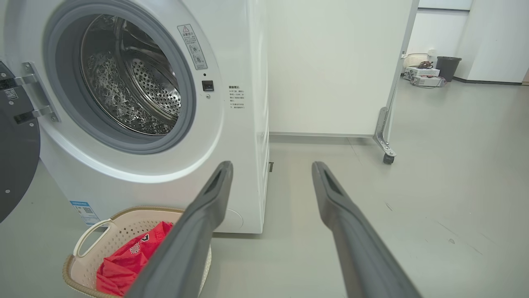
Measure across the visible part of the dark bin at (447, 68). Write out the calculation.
Actual size ≈ 24.3 cm
Endpoints: (435, 66), (455, 70)
Size in the image = √((455 - 435)² + (70 - 66)²) = 20 px
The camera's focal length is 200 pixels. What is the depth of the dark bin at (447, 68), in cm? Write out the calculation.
Depth = focal length · actual size / size in the image = 200 · 24.3 / 20 = 243.0 cm
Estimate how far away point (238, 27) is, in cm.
33.9
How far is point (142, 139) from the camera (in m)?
0.523
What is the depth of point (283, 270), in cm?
53.6
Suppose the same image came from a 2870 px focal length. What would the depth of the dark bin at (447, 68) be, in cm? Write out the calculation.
Depth = focal length · actual size / size in the image = 2870 · 24.3 / 20 = 3487.1 cm
